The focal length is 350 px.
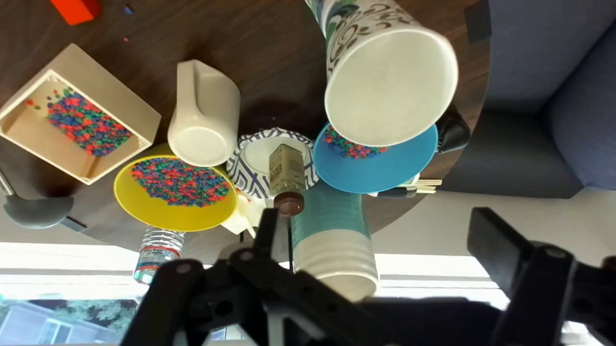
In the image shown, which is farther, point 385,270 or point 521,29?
point 385,270

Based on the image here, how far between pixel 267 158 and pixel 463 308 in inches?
19.49

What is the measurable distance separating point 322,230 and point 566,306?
1.440 ft

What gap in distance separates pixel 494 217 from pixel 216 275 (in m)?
0.11

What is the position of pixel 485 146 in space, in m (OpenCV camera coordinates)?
(0.631, -0.105, 1.272)

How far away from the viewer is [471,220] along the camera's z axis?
158mm

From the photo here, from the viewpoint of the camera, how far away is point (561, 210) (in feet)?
4.67

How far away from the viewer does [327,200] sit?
1.821ft

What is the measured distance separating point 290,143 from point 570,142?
1188mm

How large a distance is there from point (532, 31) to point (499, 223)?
1.26 m

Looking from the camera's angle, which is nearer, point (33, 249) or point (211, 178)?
point (211, 178)

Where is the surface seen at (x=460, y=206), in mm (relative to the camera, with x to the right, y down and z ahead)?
(600, 126, 1409)

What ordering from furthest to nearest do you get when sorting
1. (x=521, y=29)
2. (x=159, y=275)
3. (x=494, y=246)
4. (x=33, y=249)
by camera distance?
(x=521, y=29)
(x=33, y=249)
(x=494, y=246)
(x=159, y=275)

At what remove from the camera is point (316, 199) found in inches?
22.06

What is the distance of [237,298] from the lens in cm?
11.4

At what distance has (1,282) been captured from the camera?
3.740ft

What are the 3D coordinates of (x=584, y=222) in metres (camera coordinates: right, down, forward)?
(1.080, 0.186, 1.390)

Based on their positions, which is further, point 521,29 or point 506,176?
point 506,176

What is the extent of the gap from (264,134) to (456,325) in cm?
42.0

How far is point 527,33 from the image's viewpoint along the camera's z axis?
3.681 ft

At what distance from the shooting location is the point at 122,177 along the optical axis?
1.681ft

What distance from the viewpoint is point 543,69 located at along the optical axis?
1.23 metres

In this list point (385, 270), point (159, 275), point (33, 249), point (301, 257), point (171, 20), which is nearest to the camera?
point (159, 275)
